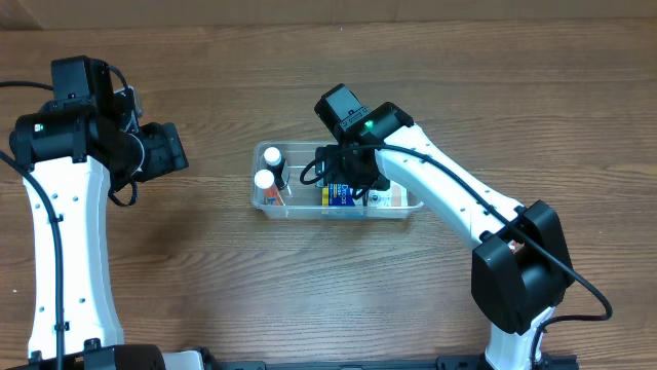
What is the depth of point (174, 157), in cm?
64.5
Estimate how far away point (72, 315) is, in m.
0.39
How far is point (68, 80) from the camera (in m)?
0.51
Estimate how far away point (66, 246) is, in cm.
41.0
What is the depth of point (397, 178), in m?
0.58
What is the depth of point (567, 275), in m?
0.49
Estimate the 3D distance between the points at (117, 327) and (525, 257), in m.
0.41
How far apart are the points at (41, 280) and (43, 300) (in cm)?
1.8
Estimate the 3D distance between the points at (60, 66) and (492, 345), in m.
0.64
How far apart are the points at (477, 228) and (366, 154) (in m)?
0.18
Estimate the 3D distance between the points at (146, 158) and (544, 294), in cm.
50.3
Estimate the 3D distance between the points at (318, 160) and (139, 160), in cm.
29.1
